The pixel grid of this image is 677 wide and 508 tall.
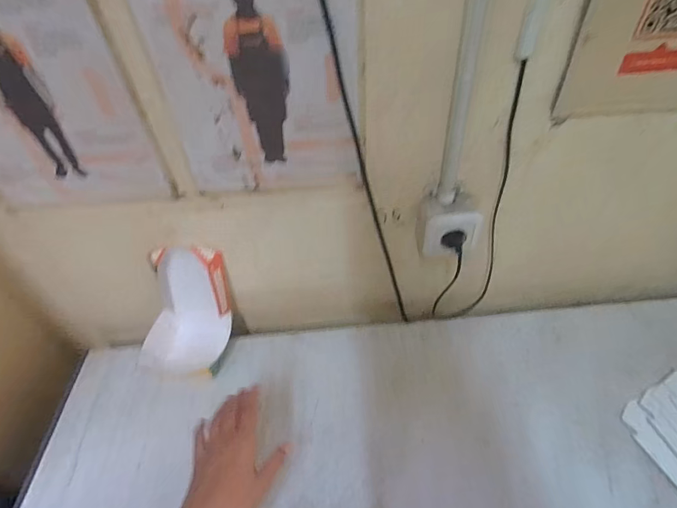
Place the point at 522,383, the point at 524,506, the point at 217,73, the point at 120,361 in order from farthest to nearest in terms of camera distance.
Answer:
1. the point at 120,361
2. the point at 522,383
3. the point at 524,506
4. the point at 217,73

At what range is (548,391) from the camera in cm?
56.6

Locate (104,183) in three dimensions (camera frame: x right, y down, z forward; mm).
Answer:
(-286, -87, 519)

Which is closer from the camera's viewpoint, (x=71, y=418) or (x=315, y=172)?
(x=315, y=172)

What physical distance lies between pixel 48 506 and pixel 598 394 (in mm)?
747

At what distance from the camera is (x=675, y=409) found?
536 millimetres

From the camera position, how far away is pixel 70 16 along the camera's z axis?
15.36 inches

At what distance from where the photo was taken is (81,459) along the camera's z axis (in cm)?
55.4

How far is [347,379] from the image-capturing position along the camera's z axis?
599 mm

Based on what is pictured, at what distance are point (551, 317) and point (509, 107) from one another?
38.0 cm

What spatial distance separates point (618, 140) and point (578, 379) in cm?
34.9

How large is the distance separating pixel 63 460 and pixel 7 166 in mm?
380

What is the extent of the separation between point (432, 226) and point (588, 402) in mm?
341

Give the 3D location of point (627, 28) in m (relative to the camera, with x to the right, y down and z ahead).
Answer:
(0.301, -0.235, 0.400)

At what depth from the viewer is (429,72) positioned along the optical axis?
0.44m

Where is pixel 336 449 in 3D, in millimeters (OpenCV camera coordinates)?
(-1, 263, 538)

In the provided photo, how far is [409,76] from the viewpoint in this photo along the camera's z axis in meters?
0.45

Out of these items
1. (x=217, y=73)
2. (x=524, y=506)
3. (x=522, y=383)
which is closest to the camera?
(x=217, y=73)

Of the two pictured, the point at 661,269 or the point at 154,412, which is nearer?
the point at 154,412

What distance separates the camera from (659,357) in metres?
0.60

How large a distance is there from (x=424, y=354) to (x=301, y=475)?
0.814 feet

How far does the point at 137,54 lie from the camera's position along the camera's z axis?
16.41 inches

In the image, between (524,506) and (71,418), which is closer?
(524,506)
